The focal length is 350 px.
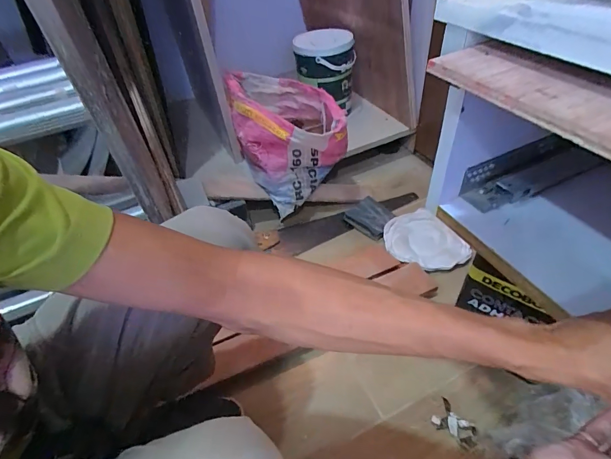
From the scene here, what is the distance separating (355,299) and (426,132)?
904mm

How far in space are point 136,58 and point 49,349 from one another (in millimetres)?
622

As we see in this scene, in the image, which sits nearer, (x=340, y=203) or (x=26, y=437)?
(x=26, y=437)

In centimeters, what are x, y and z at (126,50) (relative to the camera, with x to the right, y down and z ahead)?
(-37.6, -37.6, 73.1)

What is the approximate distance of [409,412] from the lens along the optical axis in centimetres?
58.0

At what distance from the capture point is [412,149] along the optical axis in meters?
1.127

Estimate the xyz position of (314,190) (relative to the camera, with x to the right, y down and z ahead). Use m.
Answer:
(0.025, -0.105, 0.950)

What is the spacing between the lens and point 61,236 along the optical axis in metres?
0.209

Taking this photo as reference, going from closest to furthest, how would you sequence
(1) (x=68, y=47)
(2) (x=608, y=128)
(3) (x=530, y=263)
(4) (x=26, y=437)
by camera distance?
(2) (x=608, y=128) < (4) (x=26, y=437) < (1) (x=68, y=47) < (3) (x=530, y=263)

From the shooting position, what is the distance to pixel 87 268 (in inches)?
8.53

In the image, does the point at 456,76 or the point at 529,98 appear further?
the point at 456,76

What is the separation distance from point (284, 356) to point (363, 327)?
396 millimetres

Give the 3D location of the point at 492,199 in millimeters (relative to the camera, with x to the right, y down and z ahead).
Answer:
(241, -39, 449)

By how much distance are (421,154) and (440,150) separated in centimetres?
73.5

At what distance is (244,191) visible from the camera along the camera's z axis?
0.885 meters

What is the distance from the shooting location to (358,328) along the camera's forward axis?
0.923 ft

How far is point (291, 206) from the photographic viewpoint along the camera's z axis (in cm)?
88.5

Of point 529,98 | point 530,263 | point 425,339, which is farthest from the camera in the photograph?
point 530,263

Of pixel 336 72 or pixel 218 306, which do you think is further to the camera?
pixel 336 72

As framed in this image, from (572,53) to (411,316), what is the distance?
8.52 inches

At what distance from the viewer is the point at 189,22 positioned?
77.2 centimetres

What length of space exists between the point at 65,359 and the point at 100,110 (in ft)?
0.900

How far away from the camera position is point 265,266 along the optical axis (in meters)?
0.293
